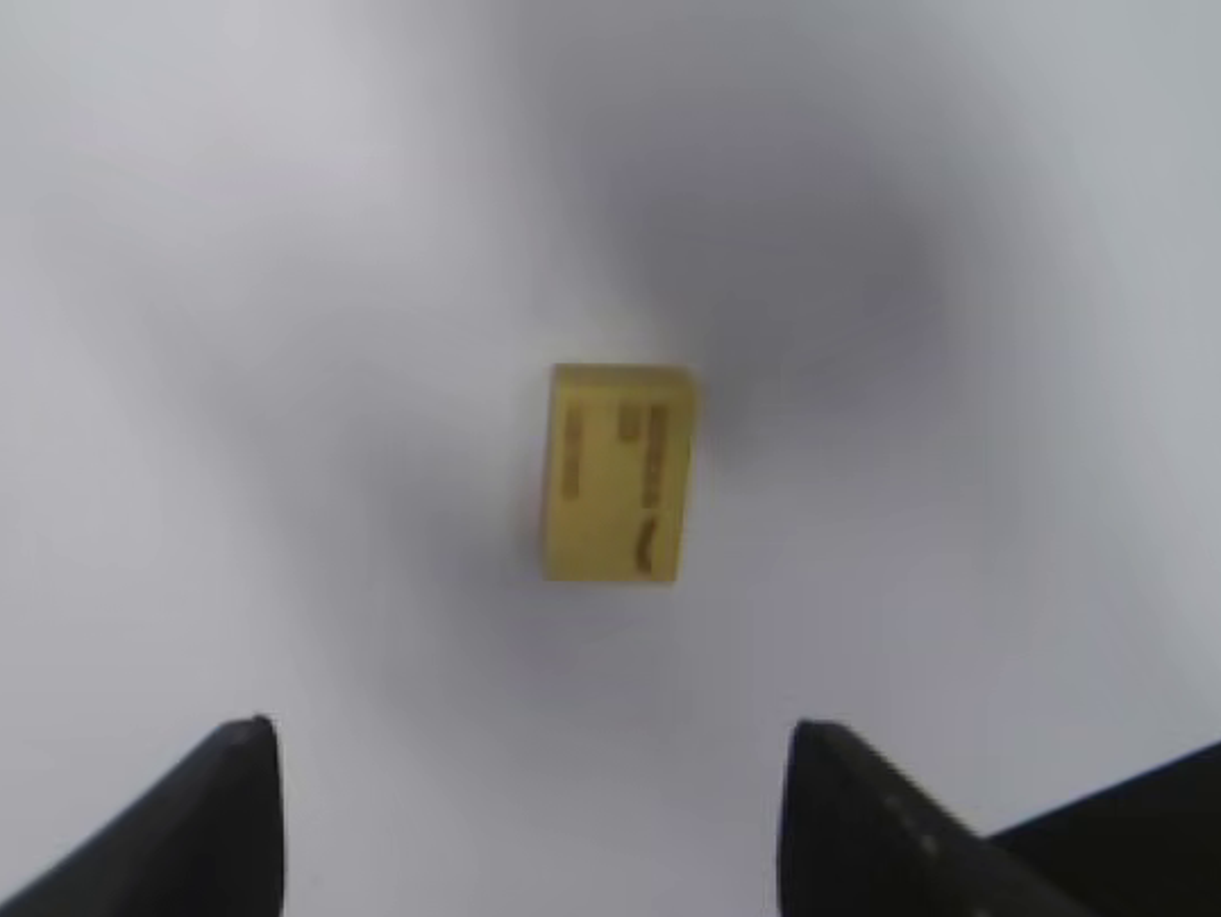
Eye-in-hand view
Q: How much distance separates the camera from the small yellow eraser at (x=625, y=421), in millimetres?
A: 164 millimetres from the camera.
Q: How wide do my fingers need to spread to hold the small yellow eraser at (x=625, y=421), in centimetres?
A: 2.1 centimetres or so.
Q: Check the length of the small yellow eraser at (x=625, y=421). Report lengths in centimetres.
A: It's about 3.3 centimetres long.
